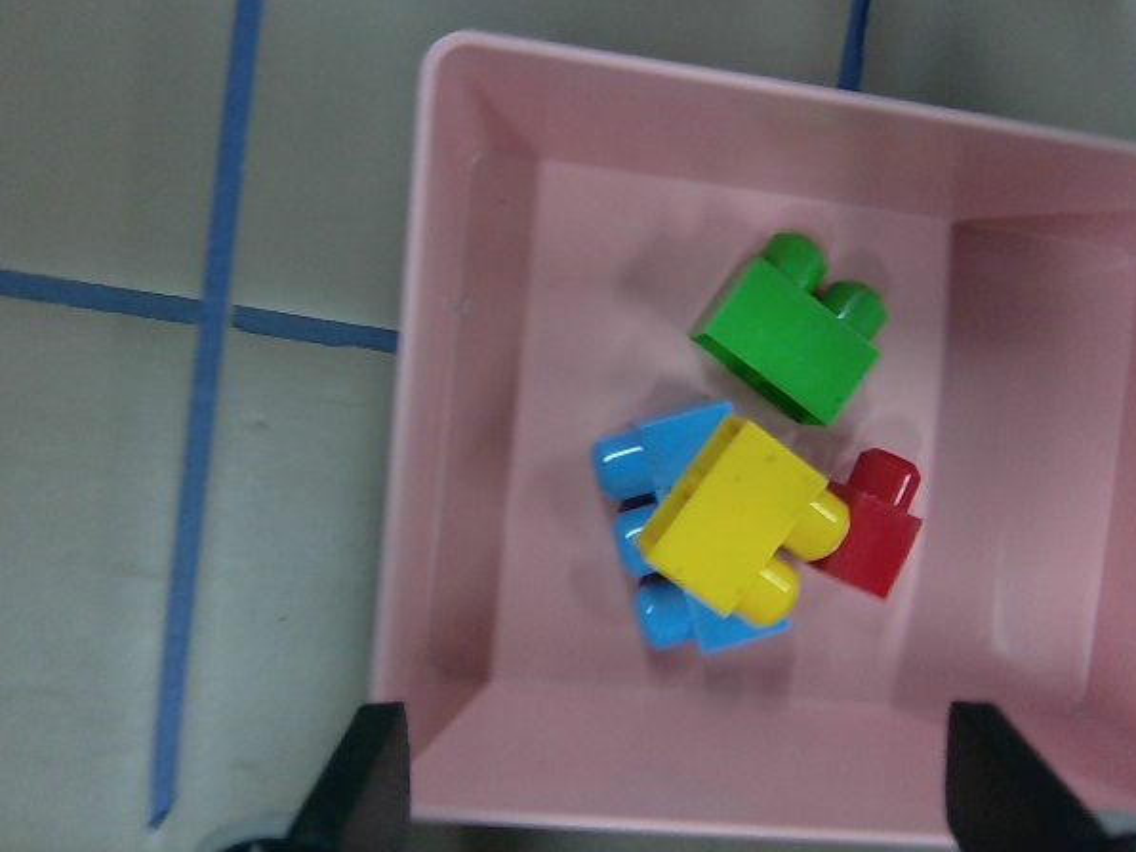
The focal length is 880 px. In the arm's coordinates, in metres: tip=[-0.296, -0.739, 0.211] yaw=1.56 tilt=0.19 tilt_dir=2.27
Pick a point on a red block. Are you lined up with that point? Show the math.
Red block: pixel (879, 490)
Going straight down, the gripper lands at: (576, 540)
Error right in the picture ≈ 0.123 m
Error up in the picture ≈ 0.019 m
Picture right, in the arm's axes = (cos(yaw), sin(yaw)) = (cos(1.56), sin(1.56)) = (0.011, 1.000)
Picture up, in the arm's axes = (-sin(yaw), cos(yaw)) = (-1.000, 0.011)
Move = error right × picture right + error up × picture up = 0.123 × (0.011, 1.000) + 0.019 × (-1.000, 0.011) = (-0.018, 0.123) m
Target = tip + move = (-0.296, -0.739) + (-0.018, 0.123) = (-0.314, -0.616) m
Length of the move = √((-0.018)² + 0.123²) = 0.124 m
Lined up (within 0.02 m)? 0.124 ≥ 0.02, so no
